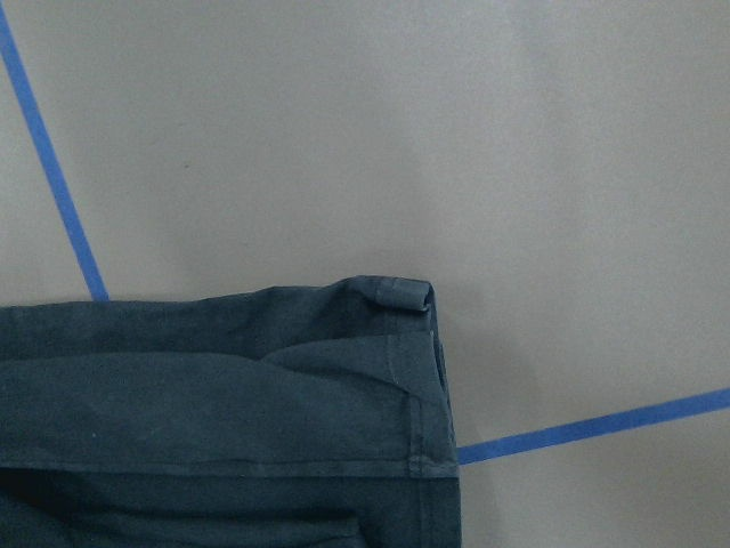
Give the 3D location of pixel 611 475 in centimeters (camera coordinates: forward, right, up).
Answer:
(26.4, 12.3, -10.2)

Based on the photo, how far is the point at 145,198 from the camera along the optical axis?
0.911ft

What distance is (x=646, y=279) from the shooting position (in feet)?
0.816

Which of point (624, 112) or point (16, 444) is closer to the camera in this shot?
point (624, 112)

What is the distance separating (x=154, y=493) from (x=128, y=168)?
0.566 ft

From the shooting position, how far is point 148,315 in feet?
0.914

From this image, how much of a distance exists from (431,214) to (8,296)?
24.1 centimetres

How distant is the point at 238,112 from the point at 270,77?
0.024 metres

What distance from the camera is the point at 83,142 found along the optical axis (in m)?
0.278

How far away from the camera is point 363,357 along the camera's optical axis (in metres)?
0.257

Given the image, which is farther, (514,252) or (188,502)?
(188,502)

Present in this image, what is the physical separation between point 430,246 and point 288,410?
0.354ft

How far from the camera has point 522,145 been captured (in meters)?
0.248

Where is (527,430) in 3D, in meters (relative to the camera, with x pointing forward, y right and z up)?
(0.266, 0.081, -0.080)

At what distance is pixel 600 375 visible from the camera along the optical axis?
0.845 feet

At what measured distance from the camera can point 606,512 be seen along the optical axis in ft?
0.874

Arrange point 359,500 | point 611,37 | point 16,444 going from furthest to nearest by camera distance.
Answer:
point 16,444
point 359,500
point 611,37

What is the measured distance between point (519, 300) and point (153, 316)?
7.42 inches

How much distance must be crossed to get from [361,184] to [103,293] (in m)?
0.154

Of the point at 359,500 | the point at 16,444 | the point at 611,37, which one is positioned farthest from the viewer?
the point at 16,444

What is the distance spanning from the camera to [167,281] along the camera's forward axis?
0.283m

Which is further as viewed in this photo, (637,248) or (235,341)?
(235,341)

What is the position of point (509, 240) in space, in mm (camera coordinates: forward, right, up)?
(255, 69, 15)
